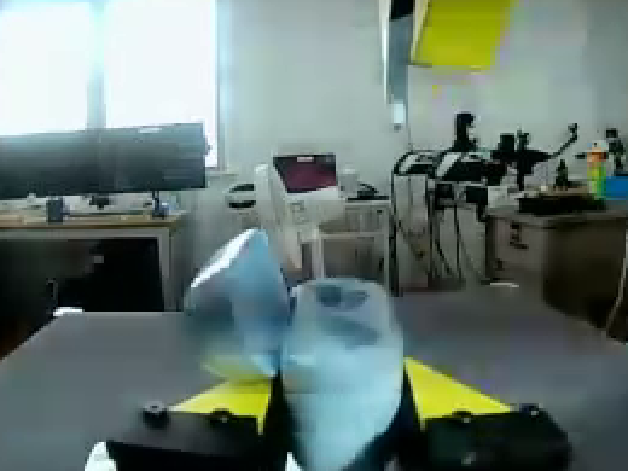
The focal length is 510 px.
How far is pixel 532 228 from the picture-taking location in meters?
1.552

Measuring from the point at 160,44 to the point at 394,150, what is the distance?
1.471 metres

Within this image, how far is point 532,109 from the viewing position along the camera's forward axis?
2743 mm

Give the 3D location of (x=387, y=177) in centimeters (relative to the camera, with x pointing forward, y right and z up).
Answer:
(276.0, 40.4, 31.6)

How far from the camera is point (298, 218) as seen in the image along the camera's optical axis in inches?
57.64

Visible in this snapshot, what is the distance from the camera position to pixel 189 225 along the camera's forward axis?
102.23 inches

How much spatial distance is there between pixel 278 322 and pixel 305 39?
2.784m

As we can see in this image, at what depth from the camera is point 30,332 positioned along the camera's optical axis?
8.322 ft

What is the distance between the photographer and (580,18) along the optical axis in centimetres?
267.9

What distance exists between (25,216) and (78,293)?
861 millimetres

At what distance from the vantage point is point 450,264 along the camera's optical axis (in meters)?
2.319

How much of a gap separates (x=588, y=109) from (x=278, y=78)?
74.81 inches

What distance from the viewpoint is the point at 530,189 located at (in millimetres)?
2079

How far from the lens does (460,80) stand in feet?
8.920

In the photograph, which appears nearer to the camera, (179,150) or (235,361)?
(235,361)

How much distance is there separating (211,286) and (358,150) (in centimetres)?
269.6

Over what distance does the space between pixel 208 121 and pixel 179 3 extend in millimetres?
730

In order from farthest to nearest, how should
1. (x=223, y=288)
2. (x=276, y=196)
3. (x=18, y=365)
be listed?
(x=276, y=196) → (x=18, y=365) → (x=223, y=288)

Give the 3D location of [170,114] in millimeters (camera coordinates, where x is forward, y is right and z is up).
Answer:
(2728, -815, 664)

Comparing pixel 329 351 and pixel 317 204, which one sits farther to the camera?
pixel 317 204

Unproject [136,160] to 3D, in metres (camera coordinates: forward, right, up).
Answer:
(2.341, -0.862, 0.346)

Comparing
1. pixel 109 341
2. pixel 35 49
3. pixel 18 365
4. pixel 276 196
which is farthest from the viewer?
pixel 35 49
